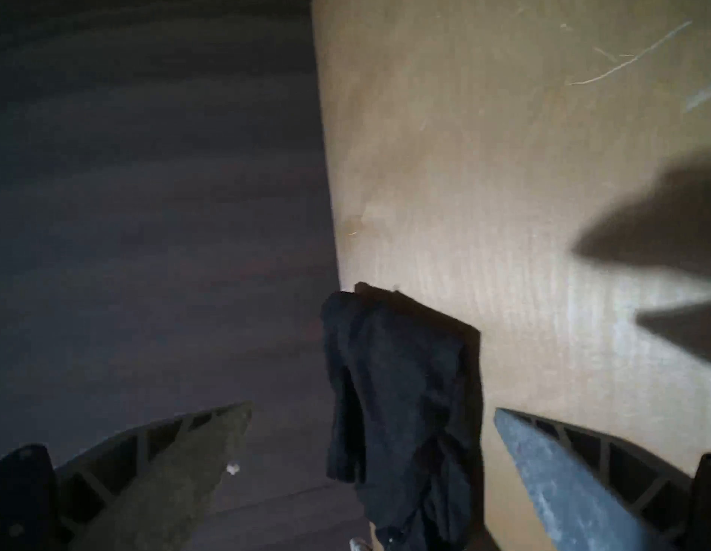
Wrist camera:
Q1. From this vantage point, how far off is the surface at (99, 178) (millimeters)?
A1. 852 mm

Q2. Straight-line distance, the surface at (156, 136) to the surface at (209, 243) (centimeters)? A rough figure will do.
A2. 30 cm

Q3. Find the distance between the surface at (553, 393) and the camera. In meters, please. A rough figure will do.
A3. 0.19 m

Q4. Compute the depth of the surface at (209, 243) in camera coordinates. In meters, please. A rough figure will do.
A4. 0.95 m

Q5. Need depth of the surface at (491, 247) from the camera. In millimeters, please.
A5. 225 mm

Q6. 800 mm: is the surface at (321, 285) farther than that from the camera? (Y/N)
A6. Y

